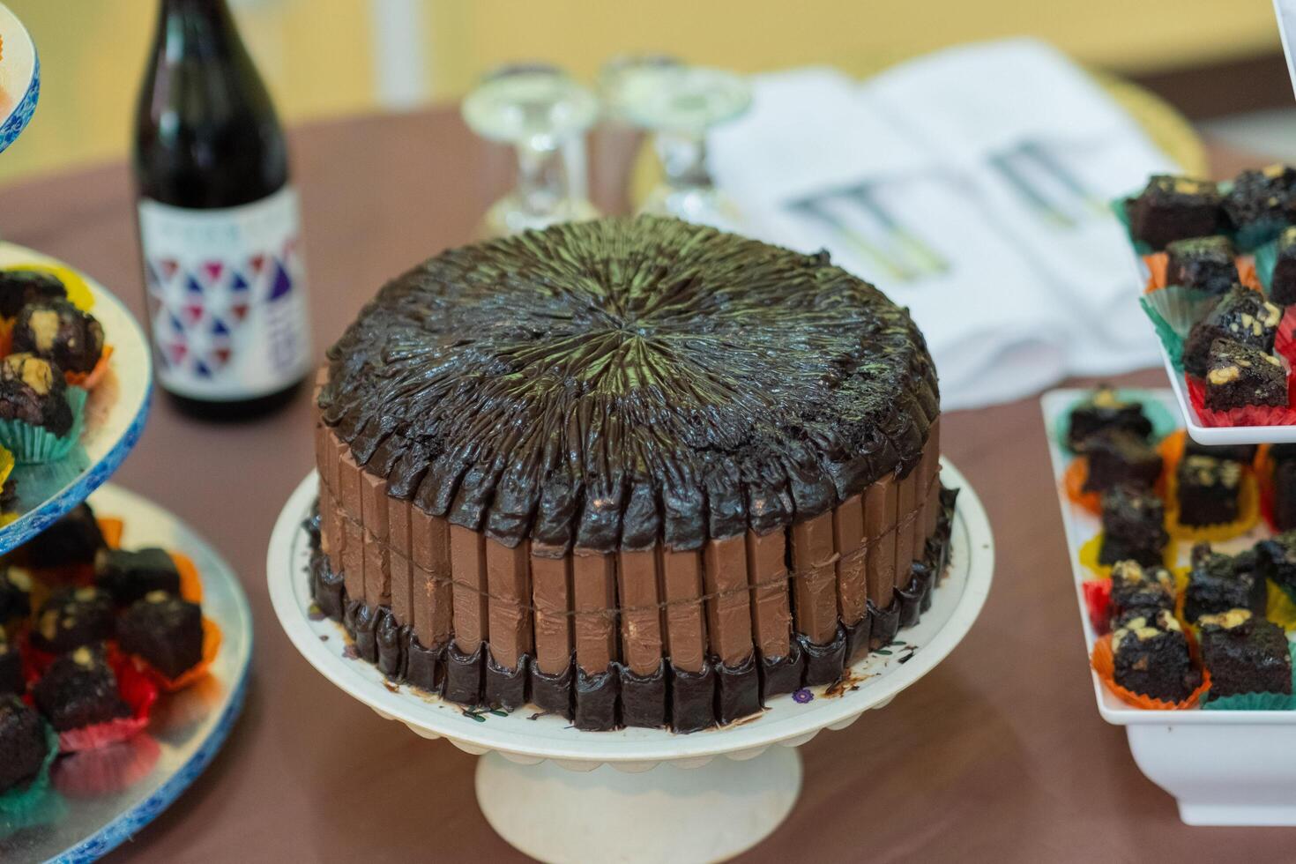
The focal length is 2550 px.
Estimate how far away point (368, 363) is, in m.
1.005
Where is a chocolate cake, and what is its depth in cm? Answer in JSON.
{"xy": [628, 475], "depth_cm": 93.8}
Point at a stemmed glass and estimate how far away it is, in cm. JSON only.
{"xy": [537, 144], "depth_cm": 129.8}
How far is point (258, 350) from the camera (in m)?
1.253
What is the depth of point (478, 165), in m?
1.487
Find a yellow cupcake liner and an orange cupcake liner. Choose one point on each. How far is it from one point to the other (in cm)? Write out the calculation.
Yellow cupcake liner: pixel (1106, 568), depth ≈ 108.1 cm
Orange cupcake liner: pixel (1139, 700), depth ≈ 100.2 cm
Offset in the image plane ≈ 4.8 cm
Depth offset = 108.1 - 100.2 = 7.9 cm
Total distance = √(offset in the image plane² + depth offset²) = √(4.8² + 7.9²) = 9.2 cm
